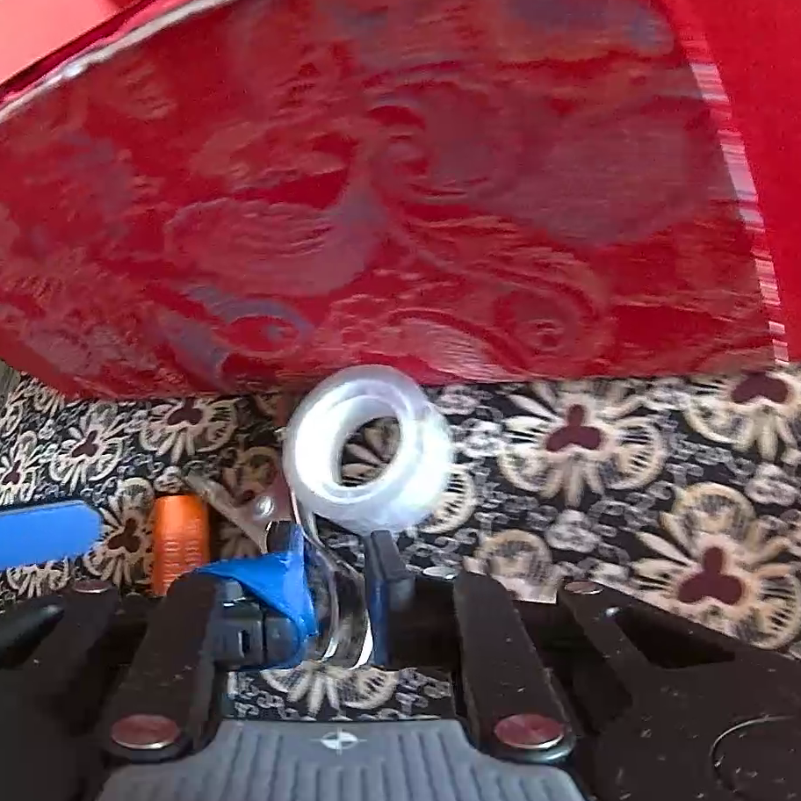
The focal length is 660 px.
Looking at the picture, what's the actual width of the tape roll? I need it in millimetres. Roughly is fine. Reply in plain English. About 43 mm across.
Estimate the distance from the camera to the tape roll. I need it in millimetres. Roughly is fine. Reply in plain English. Approximately 158 mm.
